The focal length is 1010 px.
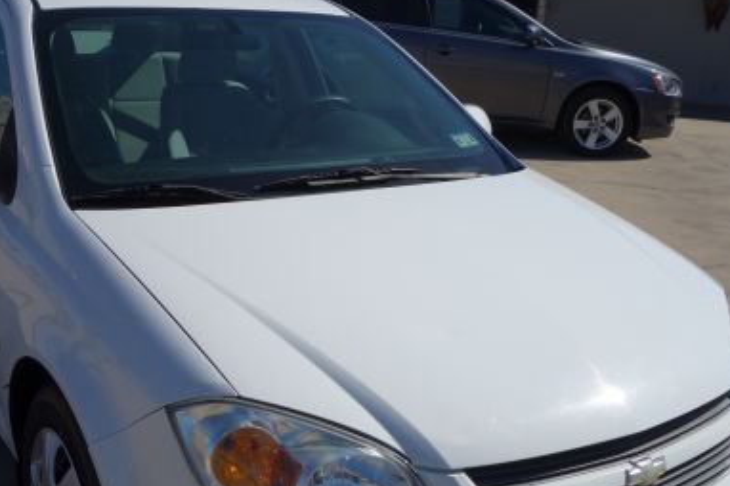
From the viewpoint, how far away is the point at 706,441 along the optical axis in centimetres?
226

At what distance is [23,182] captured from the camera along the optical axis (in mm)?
2710

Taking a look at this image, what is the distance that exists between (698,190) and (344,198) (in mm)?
6677

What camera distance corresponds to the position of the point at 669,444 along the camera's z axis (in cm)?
218

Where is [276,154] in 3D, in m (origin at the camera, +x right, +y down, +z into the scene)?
(-0.27, -0.27, 3.11)

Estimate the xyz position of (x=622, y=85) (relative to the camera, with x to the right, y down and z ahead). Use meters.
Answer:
(2.55, -1.56, 10.07)

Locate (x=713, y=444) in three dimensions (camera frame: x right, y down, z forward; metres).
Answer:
(0.79, 0.46, 2.29)

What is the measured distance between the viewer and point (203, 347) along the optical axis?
206cm

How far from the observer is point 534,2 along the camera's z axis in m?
16.8

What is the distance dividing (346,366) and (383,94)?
1765mm

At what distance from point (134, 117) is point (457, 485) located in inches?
64.1

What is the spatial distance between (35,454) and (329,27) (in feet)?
6.41

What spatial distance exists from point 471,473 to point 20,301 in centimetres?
130

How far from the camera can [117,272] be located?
229 cm

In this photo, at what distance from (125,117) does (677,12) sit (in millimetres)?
14765

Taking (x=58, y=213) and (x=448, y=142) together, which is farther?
(x=448, y=142)

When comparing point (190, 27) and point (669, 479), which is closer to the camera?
point (669, 479)

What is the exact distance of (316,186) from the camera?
2953 millimetres

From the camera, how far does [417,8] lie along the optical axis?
34.0 ft

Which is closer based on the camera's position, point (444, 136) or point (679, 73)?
point (444, 136)

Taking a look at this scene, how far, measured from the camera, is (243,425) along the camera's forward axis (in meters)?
1.95

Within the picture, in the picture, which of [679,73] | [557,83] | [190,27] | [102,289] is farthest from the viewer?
[679,73]

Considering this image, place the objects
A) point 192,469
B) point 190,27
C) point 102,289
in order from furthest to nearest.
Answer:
point 190,27, point 102,289, point 192,469
